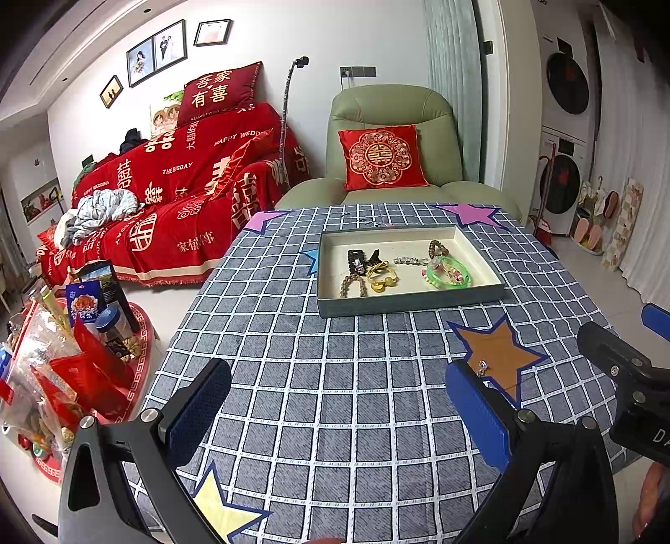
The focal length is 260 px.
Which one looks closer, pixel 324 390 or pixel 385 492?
pixel 385 492

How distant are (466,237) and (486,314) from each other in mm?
187

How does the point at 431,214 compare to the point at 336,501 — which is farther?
the point at 431,214

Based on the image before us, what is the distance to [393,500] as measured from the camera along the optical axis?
169 mm

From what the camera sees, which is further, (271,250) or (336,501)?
(271,250)

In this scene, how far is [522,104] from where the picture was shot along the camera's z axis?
32.45 inches

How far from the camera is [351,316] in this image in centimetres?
36.5

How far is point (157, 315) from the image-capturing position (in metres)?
1.225

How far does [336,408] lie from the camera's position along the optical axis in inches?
10.08

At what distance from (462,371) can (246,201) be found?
1.144 metres

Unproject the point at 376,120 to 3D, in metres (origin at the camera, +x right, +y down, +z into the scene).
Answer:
(0.216, -0.931, 1.223)

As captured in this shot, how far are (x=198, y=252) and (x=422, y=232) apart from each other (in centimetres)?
114.1

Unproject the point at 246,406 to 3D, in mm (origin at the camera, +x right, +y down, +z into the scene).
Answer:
(-104, 138, 260)

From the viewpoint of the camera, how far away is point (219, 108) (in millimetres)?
1319

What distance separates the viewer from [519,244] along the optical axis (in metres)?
0.498

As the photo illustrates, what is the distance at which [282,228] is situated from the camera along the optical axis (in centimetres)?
62.0

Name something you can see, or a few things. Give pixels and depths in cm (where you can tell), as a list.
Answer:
- red sofa [180,188]: 149.8 cm
- shallow grey-green tray [402,304]: 35.1 cm
- green bangle [447,273]

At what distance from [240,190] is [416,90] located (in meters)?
1.153
